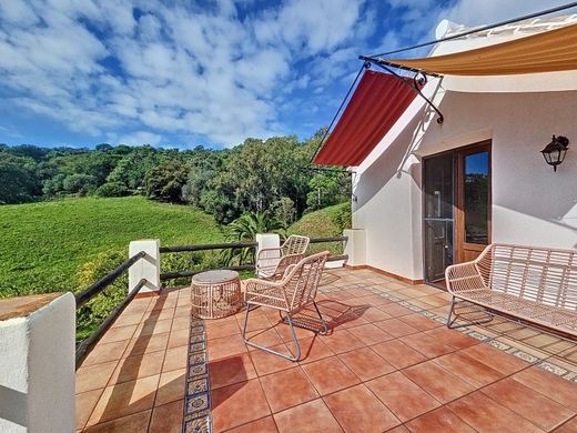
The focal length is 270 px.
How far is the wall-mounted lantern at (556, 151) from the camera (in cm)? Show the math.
Opposite edges: (566, 137), (546, 163)
Physical span ≈ 33.1 cm
Span in pixels = √((566 - 546)² + (163 - 137)²) = 33 px
Distance from the camera = focal length × physical span / span in pixels = 270 × 33.1 / 33 = 270.8 cm
